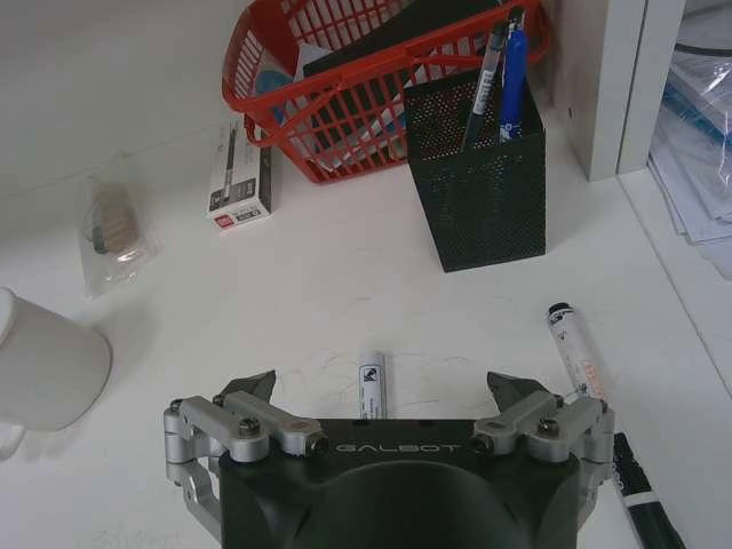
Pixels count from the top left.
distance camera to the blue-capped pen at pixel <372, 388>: 11.2 inches
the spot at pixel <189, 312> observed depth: 15.5 inches
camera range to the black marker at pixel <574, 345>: 10.1 inches
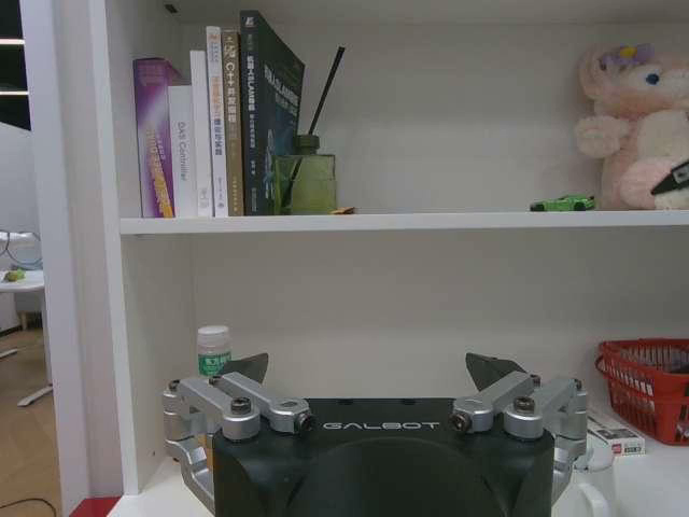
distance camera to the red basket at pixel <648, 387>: 24.6 inches
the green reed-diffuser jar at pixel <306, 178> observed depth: 23.7 inches
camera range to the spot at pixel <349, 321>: 29.4 inches
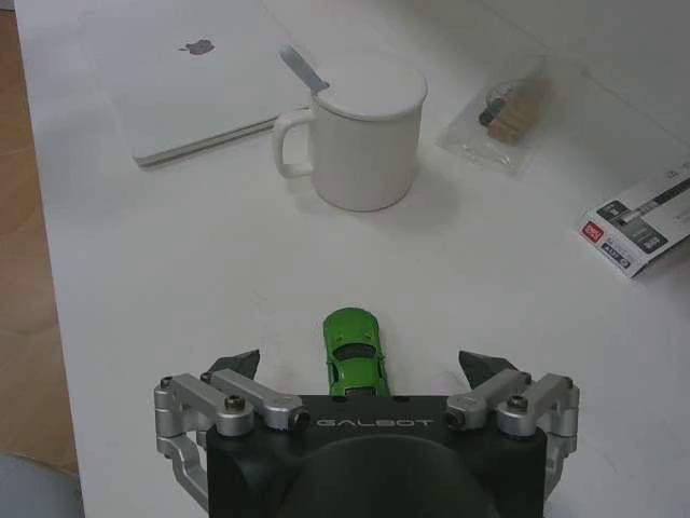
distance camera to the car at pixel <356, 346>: 10.5 inches
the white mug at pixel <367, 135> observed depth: 11.7 inches
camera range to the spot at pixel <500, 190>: 14.7 inches
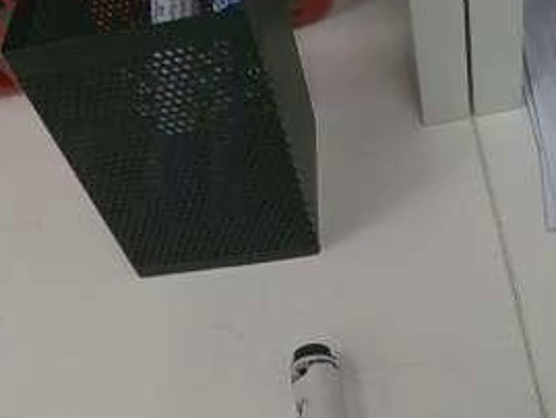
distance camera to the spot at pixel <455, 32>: 11.5 inches
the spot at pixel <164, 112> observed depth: 9.7 inches
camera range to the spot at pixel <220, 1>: 10.2 inches
